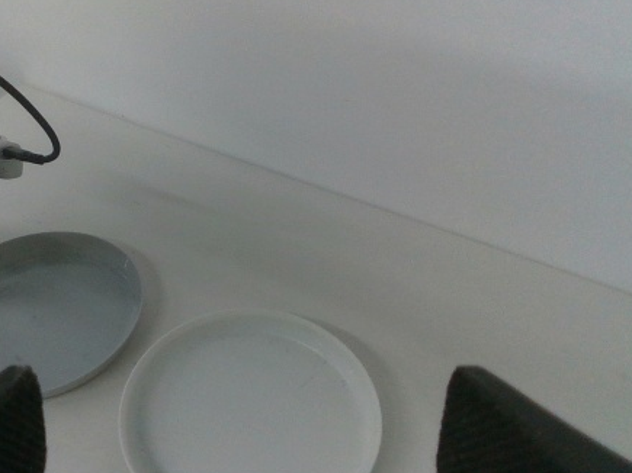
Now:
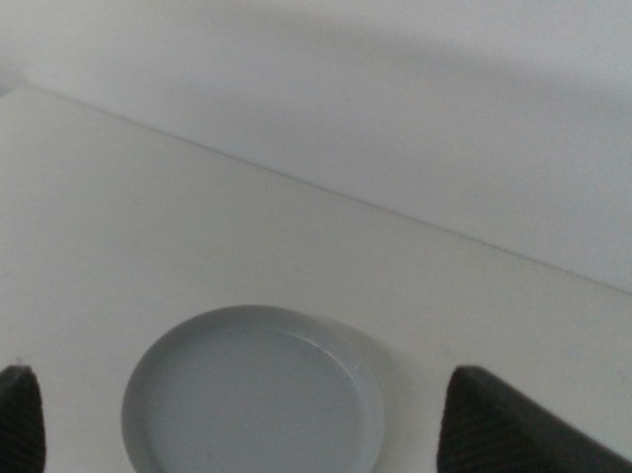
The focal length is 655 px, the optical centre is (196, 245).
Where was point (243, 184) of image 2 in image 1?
[242, 186]
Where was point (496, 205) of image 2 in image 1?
[495, 207]
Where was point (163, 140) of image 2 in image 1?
[162, 141]
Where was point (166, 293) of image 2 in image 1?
[165, 295]
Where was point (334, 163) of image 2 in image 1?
[334, 165]
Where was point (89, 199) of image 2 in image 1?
[88, 200]
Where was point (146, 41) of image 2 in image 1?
[145, 42]
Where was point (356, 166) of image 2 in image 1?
[355, 168]
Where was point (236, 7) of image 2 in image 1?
[235, 9]
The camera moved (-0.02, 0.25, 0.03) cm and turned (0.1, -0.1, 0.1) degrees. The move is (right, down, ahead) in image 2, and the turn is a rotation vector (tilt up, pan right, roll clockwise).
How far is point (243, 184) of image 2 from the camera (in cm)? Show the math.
Match in image 1: (242, 186)
Lens distortion: small
Without the rotation = (242, 186) rotated by (-0.1, 0.1, -0.1) degrees = (243, 187)
Shift in y = 187 - 184 = 3 px, too small to triangulate
Depth by eye ≈ 70.8 cm
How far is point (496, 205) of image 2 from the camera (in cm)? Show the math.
Match in image 1: (495, 207)
Lens distortion: small
Without the rotation = (495, 207) rotated by (-0.1, 0.1, -0.1) degrees = (496, 208)
Shift in y = 208 - 205 = 3 px, too small to triangulate
Depth by eye ≈ 59.1 cm
